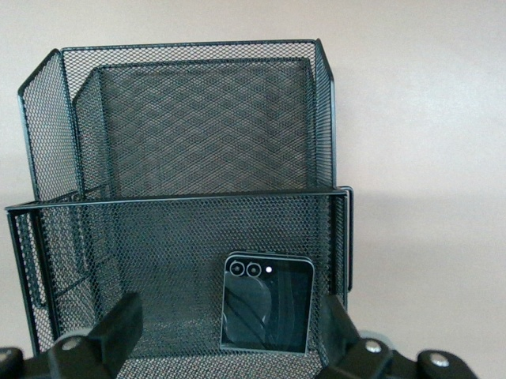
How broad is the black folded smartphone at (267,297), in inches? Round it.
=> 3 inches.
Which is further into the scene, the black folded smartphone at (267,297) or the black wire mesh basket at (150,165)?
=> The black wire mesh basket.
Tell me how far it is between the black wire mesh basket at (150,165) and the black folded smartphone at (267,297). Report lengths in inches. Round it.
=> 8 inches.
